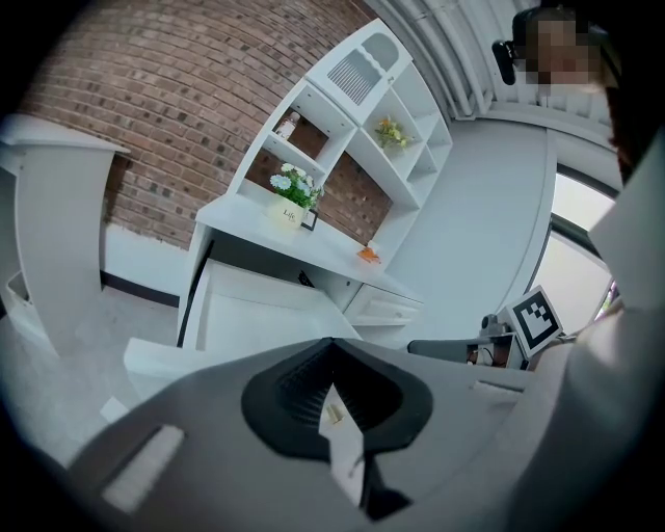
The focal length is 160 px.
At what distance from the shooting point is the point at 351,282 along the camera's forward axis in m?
0.453

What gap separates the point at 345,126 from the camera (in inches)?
21.52

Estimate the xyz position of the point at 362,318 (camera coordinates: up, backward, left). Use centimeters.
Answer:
(-18.7, -49.6, -9.8)

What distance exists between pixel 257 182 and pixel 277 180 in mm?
431

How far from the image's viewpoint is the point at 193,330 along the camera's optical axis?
16.2 centimetres

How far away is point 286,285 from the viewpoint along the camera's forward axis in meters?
0.391

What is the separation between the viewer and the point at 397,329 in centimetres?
89.4

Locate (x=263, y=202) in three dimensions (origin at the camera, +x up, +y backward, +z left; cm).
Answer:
(26.3, -63.1, 30.2)

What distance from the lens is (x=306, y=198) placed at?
473mm

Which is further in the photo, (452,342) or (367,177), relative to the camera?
(367,177)

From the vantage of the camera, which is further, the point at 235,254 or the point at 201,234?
the point at 235,254

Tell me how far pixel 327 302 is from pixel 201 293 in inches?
12.78

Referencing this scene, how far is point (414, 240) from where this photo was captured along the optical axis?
126.9cm

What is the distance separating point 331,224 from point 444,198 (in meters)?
1.028

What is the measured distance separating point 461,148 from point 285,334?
6.773ft

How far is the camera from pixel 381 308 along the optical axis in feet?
1.737

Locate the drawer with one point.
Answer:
[259,312]

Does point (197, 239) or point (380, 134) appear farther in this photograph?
point (380, 134)
